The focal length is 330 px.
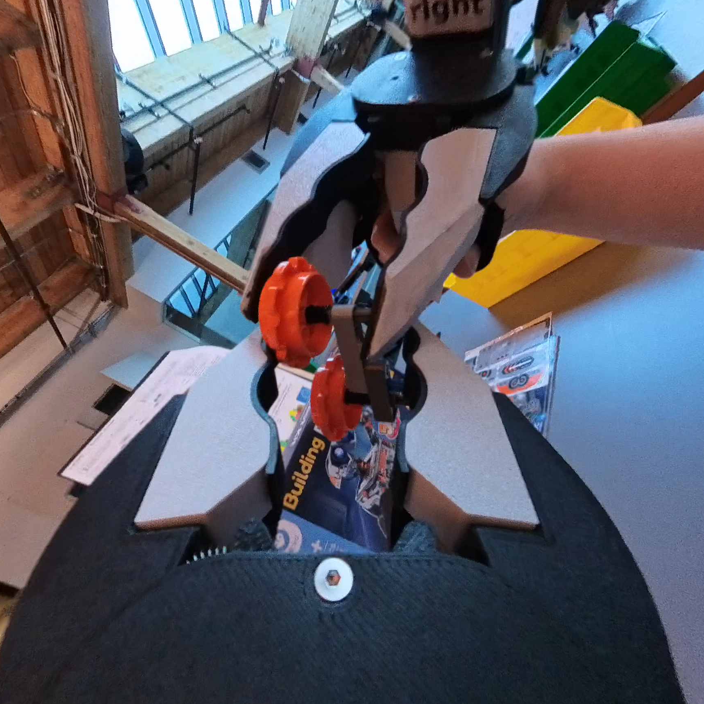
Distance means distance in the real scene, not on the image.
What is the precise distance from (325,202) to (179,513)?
12.0 cm

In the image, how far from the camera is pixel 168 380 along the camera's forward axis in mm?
599

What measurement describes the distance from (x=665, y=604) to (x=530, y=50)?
57.39 inches

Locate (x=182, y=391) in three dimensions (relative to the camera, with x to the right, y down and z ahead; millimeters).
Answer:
(-290, 67, 550)

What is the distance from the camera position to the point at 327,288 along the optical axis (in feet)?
0.408

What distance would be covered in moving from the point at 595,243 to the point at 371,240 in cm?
44.2

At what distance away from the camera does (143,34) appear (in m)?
3.888

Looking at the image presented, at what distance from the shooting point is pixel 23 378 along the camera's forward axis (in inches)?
141.19

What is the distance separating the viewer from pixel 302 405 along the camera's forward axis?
57.7 cm

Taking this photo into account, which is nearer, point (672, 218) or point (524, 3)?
point (672, 218)

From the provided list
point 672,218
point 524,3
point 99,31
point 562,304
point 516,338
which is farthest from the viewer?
point 99,31

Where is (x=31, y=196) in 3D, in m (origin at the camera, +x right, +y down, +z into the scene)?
(-2.690, -1.304, 2.669)

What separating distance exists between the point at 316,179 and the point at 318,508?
0.370m

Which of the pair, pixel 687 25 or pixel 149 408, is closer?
pixel 149 408

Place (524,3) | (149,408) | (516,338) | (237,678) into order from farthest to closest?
1. (524,3)
2. (149,408)
3. (516,338)
4. (237,678)

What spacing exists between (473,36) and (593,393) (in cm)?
35.0

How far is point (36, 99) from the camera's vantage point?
234.2cm

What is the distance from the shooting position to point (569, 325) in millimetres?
444

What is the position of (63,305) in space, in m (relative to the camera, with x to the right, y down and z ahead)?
(-3.643, -0.589, 4.037)

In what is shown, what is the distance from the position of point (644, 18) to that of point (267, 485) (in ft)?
4.006

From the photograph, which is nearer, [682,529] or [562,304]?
[682,529]

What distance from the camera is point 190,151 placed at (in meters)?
4.733

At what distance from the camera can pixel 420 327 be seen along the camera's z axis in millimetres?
121
